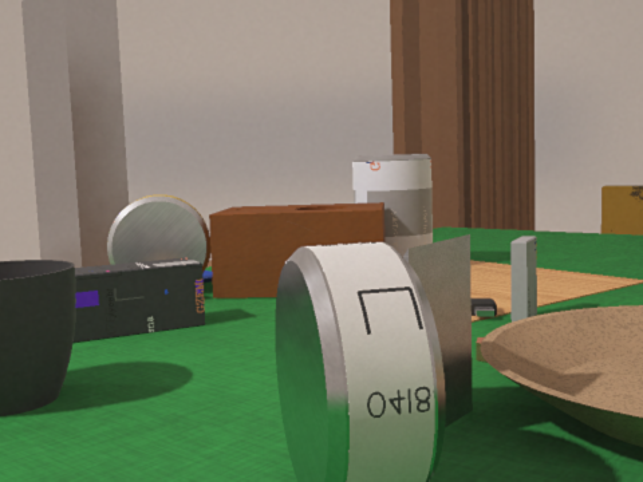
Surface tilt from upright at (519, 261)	0 degrees
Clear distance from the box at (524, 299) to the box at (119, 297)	0.206 m
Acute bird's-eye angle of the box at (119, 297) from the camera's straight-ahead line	63 degrees
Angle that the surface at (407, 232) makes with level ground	90 degrees
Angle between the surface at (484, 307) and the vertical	81 degrees
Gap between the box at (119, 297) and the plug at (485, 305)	0.181 m
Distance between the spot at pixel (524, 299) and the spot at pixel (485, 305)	0.033 m
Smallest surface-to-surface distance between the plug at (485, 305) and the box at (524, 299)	0.012 m
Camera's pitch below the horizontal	6 degrees
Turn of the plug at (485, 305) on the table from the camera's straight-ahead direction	6 degrees
